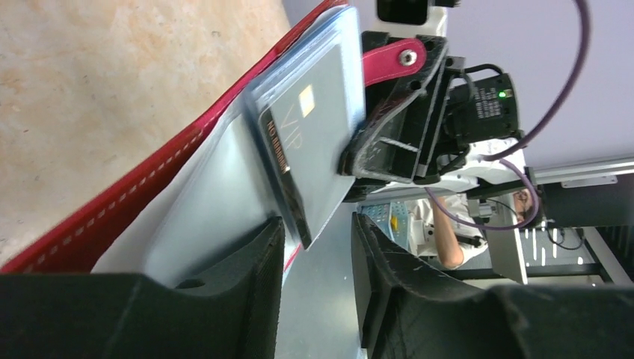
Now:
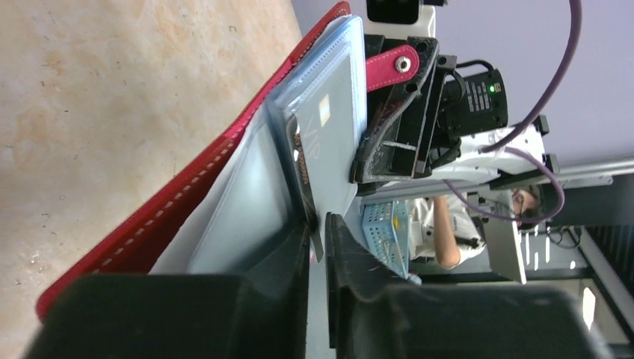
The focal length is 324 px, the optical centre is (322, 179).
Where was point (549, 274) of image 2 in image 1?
[556, 270]
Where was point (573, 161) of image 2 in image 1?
[575, 161]
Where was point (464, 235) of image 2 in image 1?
[466, 234]
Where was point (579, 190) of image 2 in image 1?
[582, 189]
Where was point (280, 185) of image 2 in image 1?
moved
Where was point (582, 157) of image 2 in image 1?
[583, 157]
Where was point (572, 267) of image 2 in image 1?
[580, 263]
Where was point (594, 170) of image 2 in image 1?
[597, 170]
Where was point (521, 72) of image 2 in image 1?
[520, 70]
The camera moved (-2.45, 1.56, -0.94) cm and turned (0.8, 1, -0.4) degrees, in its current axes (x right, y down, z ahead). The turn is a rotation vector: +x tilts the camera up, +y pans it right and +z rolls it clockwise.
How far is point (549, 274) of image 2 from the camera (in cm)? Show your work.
In image 1: (556, 270)
Lens distortion: small
With the camera's turn undone = (556, 270) rotated by (-0.8, -1, 0.4) degrees = (548, 275)
Disparity in x = 548 - 549 = -1 px, too small to triangulate
Depth ≈ 408.5 cm
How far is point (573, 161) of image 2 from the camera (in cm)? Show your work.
In image 1: (575, 161)
Lens distortion: small
With the camera's turn undone = (575, 161) rotated by (-0.8, -1, 0.4) degrees = (566, 167)
Disparity in x = 566 - 573 = -7 px, too small to triangulate
Depth ≈ 74.5 cm
